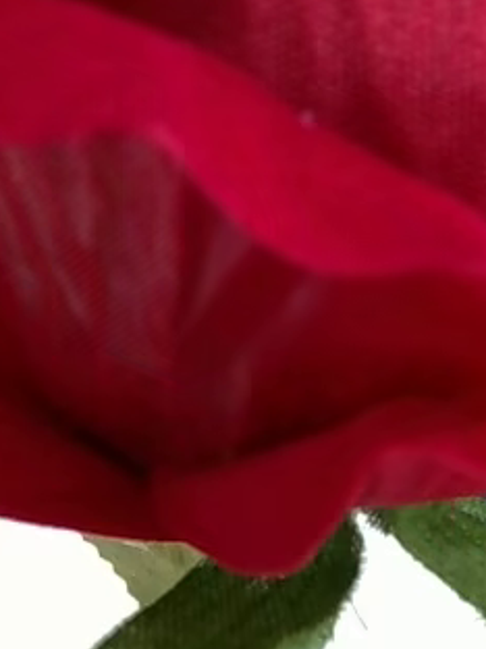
[request] Which is closer: the spot at pixel <474, 641>, the spot at pixel <42, 546>?
[reply] the spot at pixel <42, 546>
[request] Does the gap between the lens and the spot at pixel <17, 589> exceed 100 centimetres? Answer yes or no.
[reply] no
[request] Estimate the camera's range to the spot at pixel <34, 645>. I need it in cm. Roughly is fine.
[reply] 45 centimetres
[request] How far off is the spot at pixel <34, 645> from the spot at pixel <17, 589>? I need it in cm. Roughly is fine.
[reply] 3 centimetres
[request] Tell me how far it is between the spot at pixel <474, 641> and the spot at pixel <42, 546>. I need it in cm. Roughly is fine.
[reply] 46 centimetres
